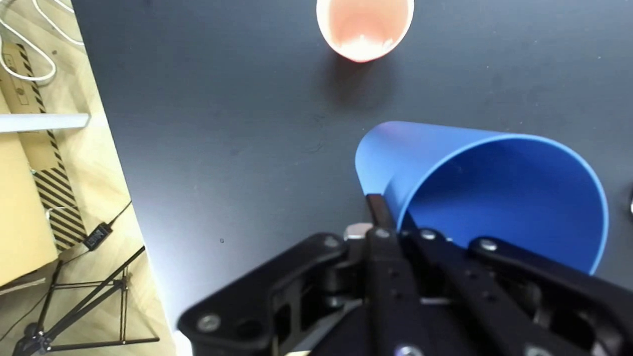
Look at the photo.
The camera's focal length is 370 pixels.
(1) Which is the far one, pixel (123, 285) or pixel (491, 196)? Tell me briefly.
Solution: Pixel (123, 285) sits farther back.
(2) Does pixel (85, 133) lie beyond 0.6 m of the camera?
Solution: Yes.
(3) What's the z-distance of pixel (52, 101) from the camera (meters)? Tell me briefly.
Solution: Its depth is about 1.37 m.
